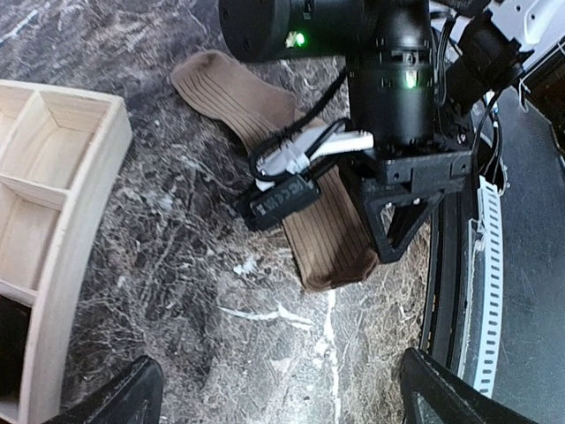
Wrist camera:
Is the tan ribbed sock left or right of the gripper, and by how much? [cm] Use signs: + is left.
-4.0
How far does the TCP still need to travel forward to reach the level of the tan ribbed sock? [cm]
16.0
